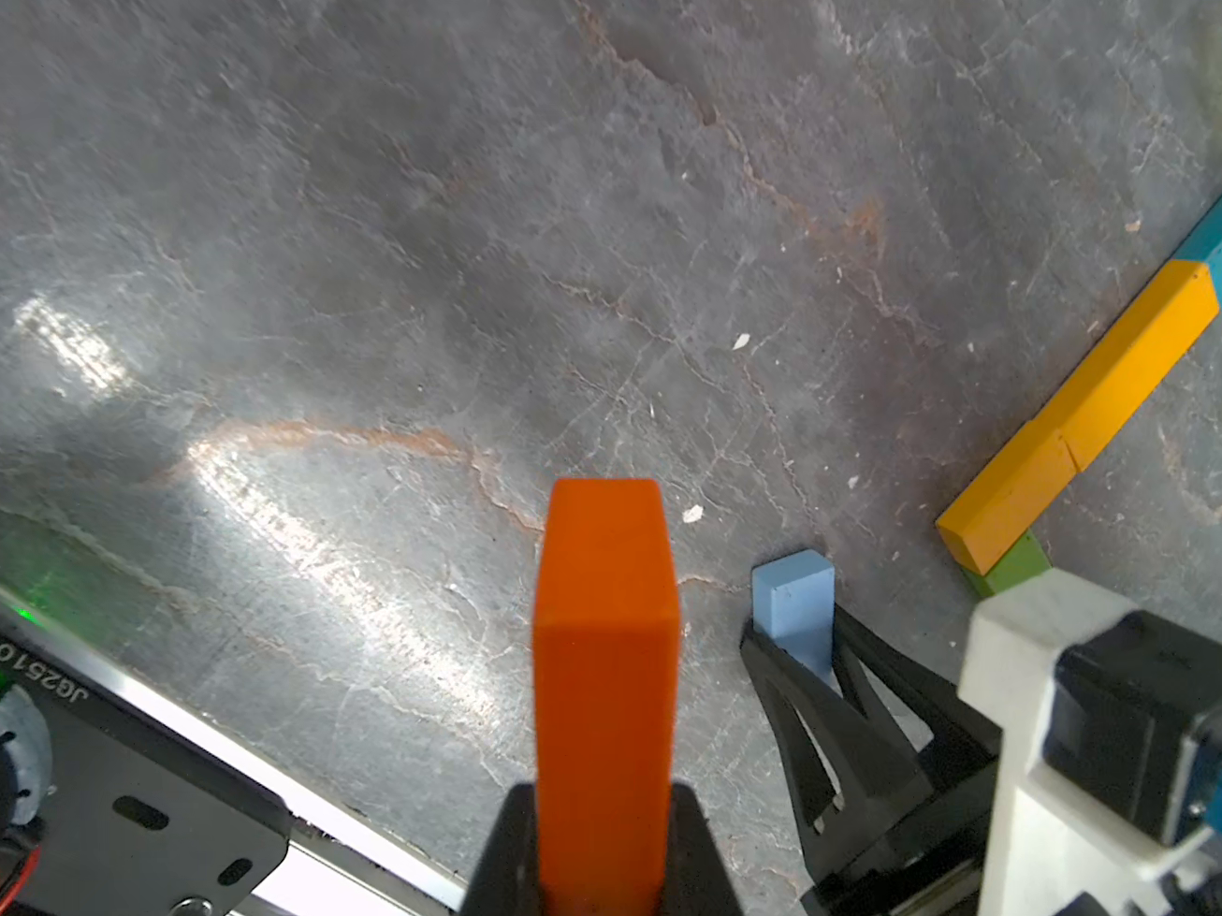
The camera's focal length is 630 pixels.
Could you check which is nearer to the camera, the narrow orange block located at (1028, 473) or the on-edge orange block located at (610, 610)?
In this photo, of the narrow orange block located at (1028, 473) and the on-edge orange block located at (610, 610), the one closer to the camera is the on-edge orange block.
Please compute the straight-line distance between the on-edge orange block located at (610, 610) and the narrow orange block located at (1028, 473). Measure in cm.
Straight-line distance, the on-edge orange block located at (610, 610) to the narrow orange block located at (1028, 473): 27.0 cm.
How wide is the narrow orange block located at (1028, 473), for grasping purposes in cm?
The narrow orange block located at (1028, 473) is roughly 3.1 cm across.
